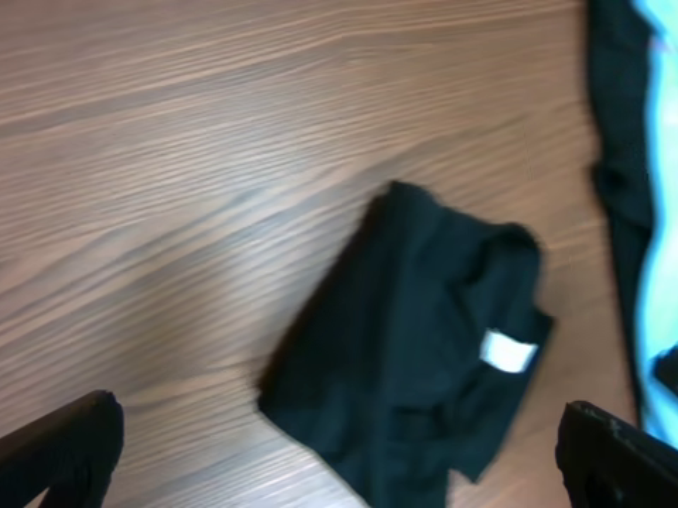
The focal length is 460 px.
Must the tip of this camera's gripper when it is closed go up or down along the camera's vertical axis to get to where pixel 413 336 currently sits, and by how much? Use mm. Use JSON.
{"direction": "down", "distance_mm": 23}

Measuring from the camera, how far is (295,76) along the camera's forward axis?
14.67 inches

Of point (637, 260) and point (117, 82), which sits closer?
point (117, 82)

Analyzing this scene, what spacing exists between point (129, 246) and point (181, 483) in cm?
18.2

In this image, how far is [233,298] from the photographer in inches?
14.07

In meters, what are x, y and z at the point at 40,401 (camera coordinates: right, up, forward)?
(-0.210, -0.104, 0.322)

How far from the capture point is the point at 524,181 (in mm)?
426

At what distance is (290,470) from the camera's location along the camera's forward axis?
36.6cm

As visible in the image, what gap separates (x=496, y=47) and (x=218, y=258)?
315 mm

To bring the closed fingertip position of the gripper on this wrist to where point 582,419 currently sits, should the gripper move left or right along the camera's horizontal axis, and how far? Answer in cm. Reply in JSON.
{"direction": "right", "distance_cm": 4.6}

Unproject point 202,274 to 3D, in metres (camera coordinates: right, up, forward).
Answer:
(-0.104, -0.016, 0.352)

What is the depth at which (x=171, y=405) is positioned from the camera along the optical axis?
0.344 meters

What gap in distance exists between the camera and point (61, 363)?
0.326 m

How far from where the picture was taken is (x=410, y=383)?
32.3cm

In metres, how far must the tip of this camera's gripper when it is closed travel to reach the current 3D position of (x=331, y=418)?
0.226

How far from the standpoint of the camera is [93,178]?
33.3 centimetres

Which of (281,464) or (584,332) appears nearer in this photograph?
(281,464)

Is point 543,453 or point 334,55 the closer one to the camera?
point 334,55

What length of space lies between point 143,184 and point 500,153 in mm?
307

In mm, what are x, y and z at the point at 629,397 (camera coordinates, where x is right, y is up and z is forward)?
(292, -144, 454)

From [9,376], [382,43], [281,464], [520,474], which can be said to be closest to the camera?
[9,376]

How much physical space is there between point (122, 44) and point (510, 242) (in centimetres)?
32.7

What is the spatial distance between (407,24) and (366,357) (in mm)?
288

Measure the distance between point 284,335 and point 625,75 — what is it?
40.8 cm

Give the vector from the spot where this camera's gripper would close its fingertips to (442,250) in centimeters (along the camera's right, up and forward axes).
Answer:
(7.5, 3.7, 23.6)

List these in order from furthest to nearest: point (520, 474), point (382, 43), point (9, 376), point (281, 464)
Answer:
point (520, 474) → point (382, 43) → point (281, 464) → point (9, 376)

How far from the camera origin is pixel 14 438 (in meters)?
0.070
